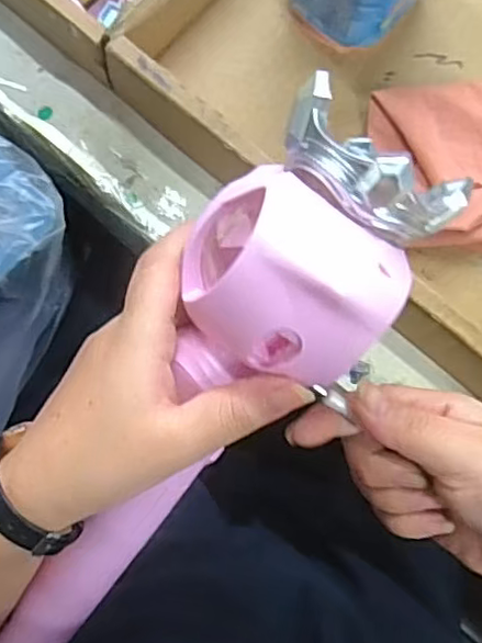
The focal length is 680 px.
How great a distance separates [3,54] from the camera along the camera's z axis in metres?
0.453

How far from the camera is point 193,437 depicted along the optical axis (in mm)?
257

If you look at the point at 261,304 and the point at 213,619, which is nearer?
the point at 261,304

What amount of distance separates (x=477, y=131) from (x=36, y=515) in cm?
35.1

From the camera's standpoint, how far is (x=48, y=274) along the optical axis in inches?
16.91

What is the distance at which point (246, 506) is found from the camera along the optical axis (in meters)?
0.529

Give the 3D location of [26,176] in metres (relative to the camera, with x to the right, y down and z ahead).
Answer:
(-0.134, -0.090, 0.418)

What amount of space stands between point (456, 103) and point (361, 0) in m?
0.088

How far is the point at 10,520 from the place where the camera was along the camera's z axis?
0.865ft

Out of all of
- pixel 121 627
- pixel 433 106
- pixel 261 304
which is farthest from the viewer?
pixel 433 106

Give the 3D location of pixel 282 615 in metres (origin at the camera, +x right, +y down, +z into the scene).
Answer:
(0.025, 0.185, 0.417)

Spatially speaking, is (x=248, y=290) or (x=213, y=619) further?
(x=213, y=619)

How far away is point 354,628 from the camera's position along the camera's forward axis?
1.398 feet

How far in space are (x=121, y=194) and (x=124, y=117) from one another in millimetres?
54

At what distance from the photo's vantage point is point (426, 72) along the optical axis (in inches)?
18.60

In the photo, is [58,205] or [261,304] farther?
[58,205]

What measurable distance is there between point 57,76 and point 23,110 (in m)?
0.032

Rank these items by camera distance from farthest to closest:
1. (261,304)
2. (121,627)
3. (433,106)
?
(433,106), (121,627), (261,304)

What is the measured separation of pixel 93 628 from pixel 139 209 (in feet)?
0.850

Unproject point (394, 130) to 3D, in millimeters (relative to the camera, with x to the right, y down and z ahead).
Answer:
(96, -120, 443)

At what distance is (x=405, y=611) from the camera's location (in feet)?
1.517

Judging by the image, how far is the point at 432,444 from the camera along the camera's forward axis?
29.3 centimetres

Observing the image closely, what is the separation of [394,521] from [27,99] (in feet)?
1.147
